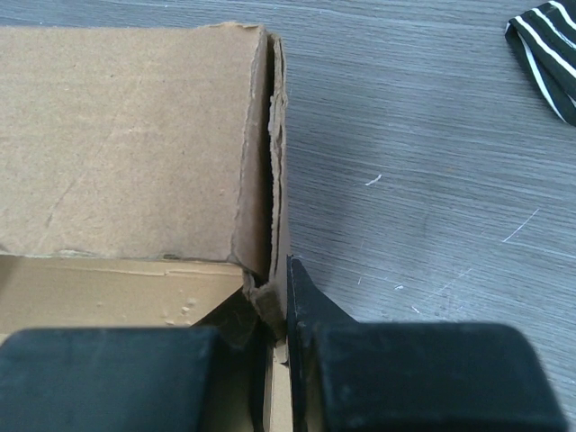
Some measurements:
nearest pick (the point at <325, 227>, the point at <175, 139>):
The point at <175, 139>.
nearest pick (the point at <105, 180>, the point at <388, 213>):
The point at <105, 180>.
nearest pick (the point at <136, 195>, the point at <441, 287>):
The point at <136, 195>.
